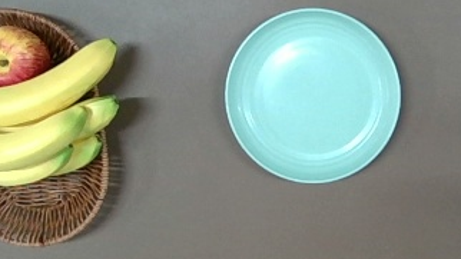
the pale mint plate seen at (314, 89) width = 20cm
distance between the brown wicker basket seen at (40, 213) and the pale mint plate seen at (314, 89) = 37cm
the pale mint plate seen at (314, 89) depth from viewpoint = 65cm
